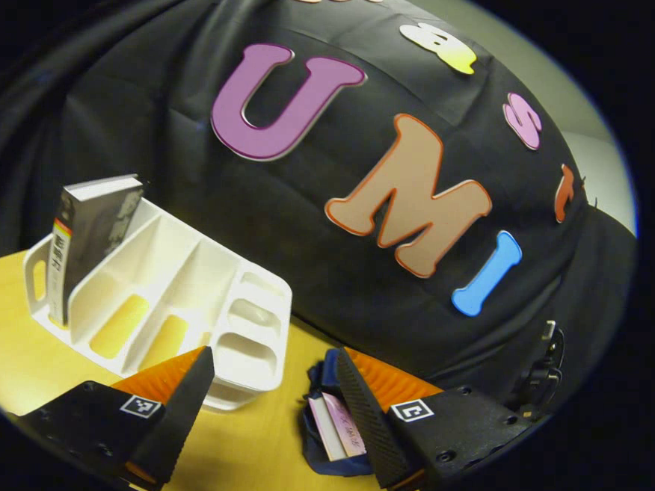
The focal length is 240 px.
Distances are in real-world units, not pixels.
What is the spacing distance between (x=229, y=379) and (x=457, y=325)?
28.33 inches

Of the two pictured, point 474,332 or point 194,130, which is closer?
point 194,130

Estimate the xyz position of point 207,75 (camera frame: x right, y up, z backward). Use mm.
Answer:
(-253, 466, -374)

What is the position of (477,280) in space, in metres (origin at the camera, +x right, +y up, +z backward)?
(0.461, -0.116, -0.617)

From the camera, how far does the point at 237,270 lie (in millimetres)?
366

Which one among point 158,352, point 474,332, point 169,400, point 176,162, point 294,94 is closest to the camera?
point 169,400

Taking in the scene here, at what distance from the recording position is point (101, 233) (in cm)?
18.9

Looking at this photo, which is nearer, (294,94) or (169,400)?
(169,400)

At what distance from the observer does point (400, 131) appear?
41.4cm

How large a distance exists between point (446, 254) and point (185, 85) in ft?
2.638

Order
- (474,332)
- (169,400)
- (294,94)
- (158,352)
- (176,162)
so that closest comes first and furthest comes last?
(169,400), (158,352), (294,94), (176,162), (474,332)

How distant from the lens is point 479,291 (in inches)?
24.69

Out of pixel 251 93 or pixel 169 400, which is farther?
pixel 251 93

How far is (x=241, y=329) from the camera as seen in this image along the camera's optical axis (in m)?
0.276

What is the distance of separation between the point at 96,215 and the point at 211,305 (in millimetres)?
278

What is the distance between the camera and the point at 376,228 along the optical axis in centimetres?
50.8

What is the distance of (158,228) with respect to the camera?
0.324 m

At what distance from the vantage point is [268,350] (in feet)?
0.925

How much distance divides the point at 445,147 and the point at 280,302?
0.495 metres

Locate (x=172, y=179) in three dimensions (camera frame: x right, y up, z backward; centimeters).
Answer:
(-37.1, 18.8, -47.5)

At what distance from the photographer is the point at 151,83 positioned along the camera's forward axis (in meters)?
0.328

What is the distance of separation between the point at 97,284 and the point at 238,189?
1.175ft

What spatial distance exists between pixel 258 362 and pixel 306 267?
0.300 metres
